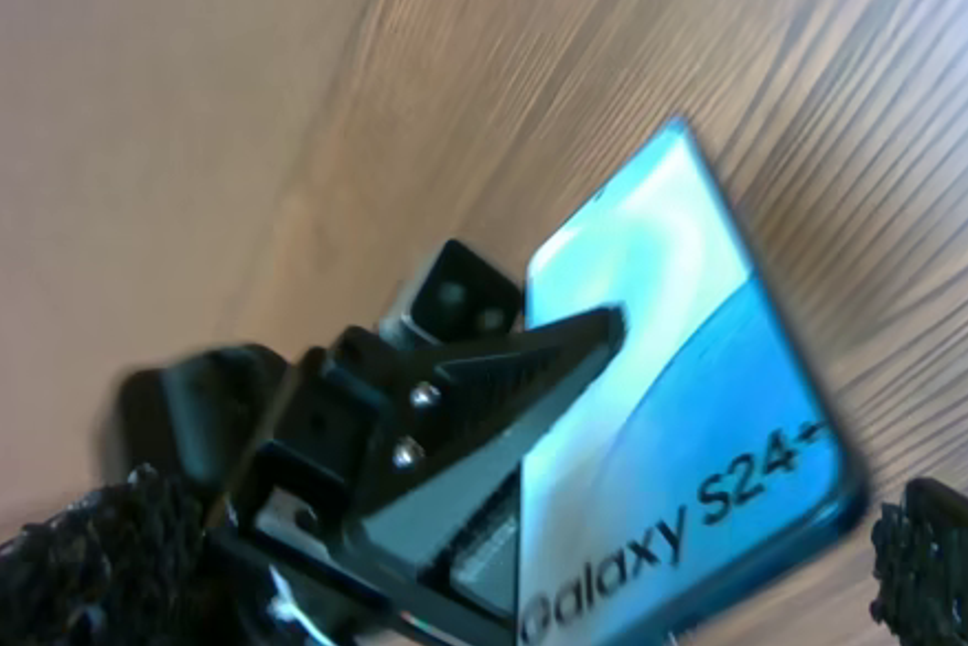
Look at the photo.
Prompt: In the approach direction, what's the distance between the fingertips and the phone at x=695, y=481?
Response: Close to 3.2 centimeters.

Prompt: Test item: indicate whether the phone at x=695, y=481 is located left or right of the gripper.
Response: I'm going with right.

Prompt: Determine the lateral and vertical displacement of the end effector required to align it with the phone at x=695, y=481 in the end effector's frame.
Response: The gripper should go 2.7 centimeters to the right and 2.3 centimeters down.

